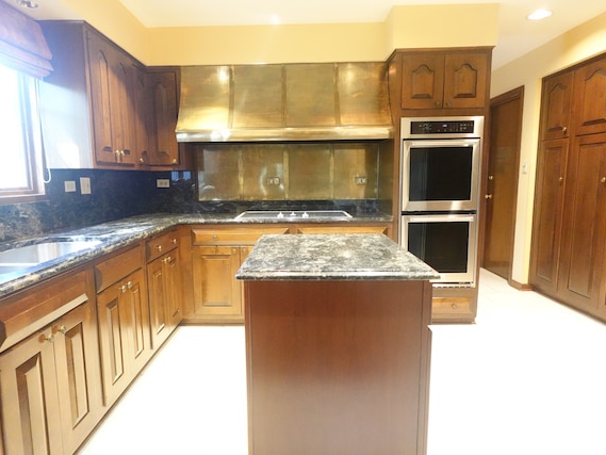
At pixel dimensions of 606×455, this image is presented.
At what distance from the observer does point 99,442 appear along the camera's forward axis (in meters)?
1.65

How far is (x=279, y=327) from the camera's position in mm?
1358

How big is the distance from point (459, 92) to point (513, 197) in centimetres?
180

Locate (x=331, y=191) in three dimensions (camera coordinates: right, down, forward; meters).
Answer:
(0.28, -0.36, 3.45)

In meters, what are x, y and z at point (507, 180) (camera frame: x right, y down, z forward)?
(2.41, -0.55, 4.16)

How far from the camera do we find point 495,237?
14.6ft

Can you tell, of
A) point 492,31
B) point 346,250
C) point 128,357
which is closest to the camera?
point 346,250

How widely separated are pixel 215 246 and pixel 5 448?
1901mm

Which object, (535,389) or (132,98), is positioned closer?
(535,389)

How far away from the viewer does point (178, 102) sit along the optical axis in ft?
10.2

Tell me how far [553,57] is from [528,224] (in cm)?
165

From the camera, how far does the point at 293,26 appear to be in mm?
3114

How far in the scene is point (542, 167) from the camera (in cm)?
362

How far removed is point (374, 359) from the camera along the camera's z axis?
4.52 feet

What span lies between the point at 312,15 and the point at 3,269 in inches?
113

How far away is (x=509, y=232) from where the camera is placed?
13.5ft

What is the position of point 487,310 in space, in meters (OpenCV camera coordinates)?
(1.74, 0.79, 3.34)

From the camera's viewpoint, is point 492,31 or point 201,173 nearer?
point 492,31

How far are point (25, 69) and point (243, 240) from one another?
1.78 m

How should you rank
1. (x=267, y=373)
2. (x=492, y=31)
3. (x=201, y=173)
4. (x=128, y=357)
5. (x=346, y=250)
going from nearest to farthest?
1. (x=267, y=373)
2. (x=346, y=250)
3. (x=128, y=357)
4. (x=492, y=31)
5. (x=201, y=173)

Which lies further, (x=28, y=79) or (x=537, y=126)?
(x=537, y=126)

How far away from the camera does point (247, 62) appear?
3139 mm

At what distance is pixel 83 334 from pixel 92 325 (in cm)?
7
